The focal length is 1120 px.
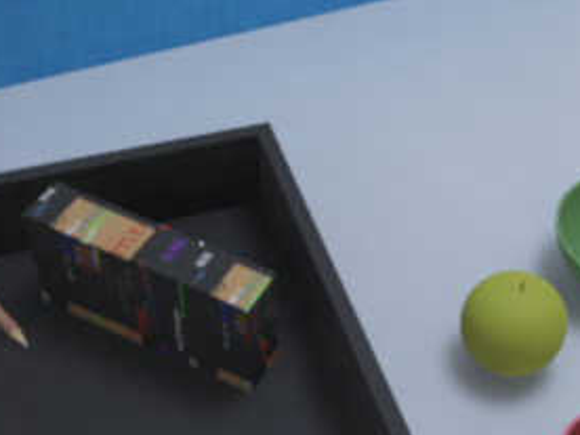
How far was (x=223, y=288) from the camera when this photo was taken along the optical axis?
738 millimetres

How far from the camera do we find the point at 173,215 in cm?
90.8

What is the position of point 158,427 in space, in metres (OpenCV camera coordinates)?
(-0.090, 0.144, 0.771)

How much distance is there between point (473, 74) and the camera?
1050 millimetres

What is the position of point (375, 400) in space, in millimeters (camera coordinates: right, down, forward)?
(53, 115, 699)

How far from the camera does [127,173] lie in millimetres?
863

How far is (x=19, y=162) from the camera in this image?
96.2 cm

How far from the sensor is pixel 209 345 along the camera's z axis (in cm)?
77.7

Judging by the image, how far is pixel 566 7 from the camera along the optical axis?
1.128 m

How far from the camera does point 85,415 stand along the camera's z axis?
779 millimetres

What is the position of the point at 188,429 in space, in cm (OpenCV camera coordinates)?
(-7.0, 14.5, 76.9)

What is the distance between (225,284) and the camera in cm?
74.1
